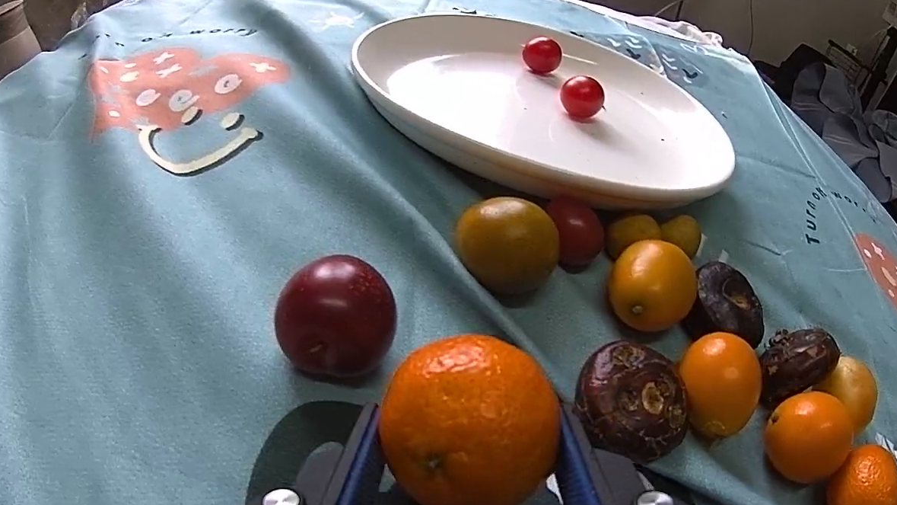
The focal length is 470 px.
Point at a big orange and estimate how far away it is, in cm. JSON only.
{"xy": [468, 424], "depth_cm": 9.8}
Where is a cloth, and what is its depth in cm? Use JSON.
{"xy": [75, 365], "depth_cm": 12.1}
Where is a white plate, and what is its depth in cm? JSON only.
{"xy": [451, 81], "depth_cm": 29.9}
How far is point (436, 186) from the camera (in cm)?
21.5
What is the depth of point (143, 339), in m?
0.137
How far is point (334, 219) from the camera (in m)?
0.194
